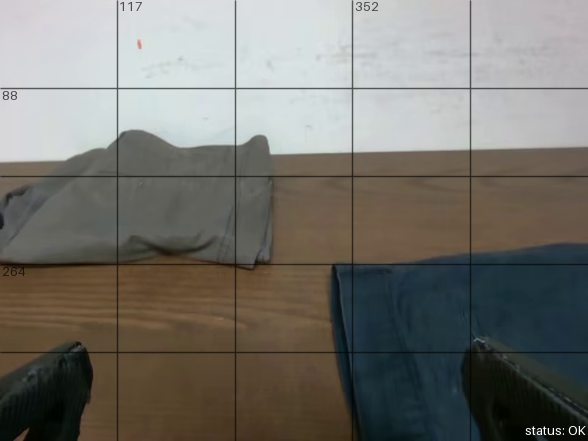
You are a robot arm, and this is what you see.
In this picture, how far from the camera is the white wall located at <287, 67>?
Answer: 53.0 centimeters
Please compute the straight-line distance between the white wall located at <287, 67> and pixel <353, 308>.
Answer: 34.6 centimeters
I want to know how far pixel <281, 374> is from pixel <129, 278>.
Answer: 17.7 centimeters
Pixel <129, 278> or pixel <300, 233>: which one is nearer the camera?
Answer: pixel <129, 278>
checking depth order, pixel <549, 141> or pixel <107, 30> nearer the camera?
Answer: pixel <107, 30>
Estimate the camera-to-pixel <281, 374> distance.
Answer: 28.0 centimeters
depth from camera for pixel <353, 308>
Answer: 32.7 centimeters
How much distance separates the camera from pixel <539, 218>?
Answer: 44.8 centimeters
